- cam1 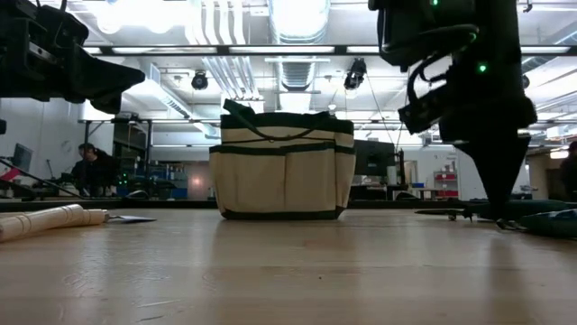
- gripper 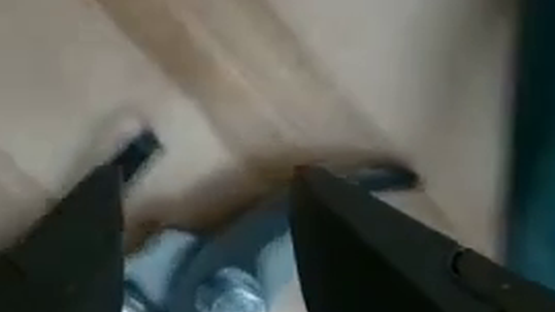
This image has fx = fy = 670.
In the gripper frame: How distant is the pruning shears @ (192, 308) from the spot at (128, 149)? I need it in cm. 3.9
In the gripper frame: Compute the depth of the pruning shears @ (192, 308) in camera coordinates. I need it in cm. 14.5
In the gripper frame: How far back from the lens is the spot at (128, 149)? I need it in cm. 12.9
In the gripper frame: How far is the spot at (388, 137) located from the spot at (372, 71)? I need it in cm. 1.7
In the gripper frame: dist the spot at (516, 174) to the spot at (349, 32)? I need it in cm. 4.5
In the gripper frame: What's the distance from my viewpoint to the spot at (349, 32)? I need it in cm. 13.5
